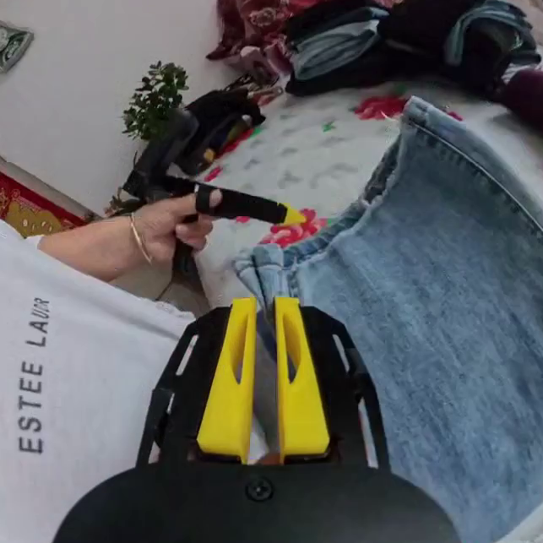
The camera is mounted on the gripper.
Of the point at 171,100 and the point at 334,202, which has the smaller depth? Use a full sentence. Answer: Measured from the camera, the closer of the point at 171,100 and the point at 334,202 is the point at 334,202.
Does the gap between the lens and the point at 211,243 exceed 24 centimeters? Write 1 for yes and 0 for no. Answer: 1
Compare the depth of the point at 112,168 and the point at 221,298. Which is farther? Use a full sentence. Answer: Between the point at 112,168 and the point at 221,298, the greater distance from the camera belongs to the point at 112,168.
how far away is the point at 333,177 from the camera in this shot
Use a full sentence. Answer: The camera sees the point at 333,177 at a depth of 47.6 centimeters.
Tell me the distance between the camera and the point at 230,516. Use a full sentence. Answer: The point at 230,516 lies at roughly 3.2 centimeters from the camera.
